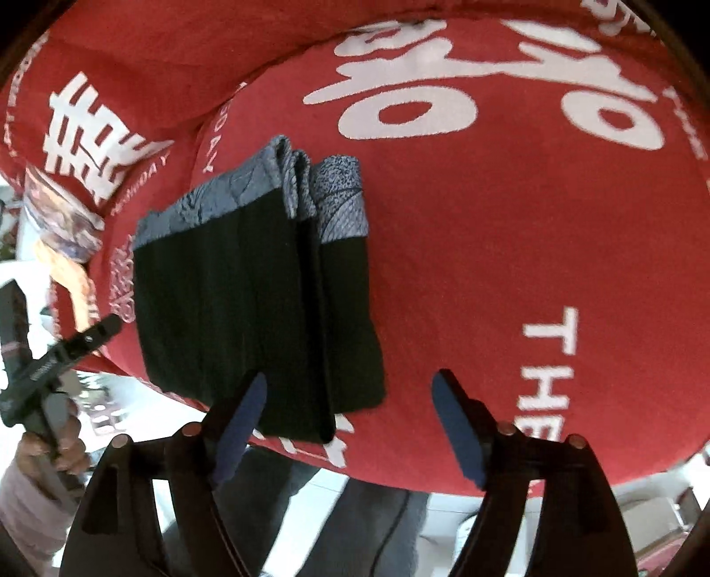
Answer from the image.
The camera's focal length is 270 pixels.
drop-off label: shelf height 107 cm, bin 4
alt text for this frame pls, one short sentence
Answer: A wrist-camera view of a folded dark cloth with a grey band lying on red fabric with white lettering.
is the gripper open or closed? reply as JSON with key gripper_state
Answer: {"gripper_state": "open"}
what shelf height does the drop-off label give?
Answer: The label gives a shelf height of 107 cm.
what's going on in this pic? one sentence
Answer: A two-fingered gripper is held over a red cushioned surface printed with white characters, where a folded black and grey cloth lies, and a person's hand holds another device at the left.
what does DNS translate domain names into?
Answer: IP addresses
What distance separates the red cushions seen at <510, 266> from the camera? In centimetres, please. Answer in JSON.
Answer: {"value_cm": 15.6}
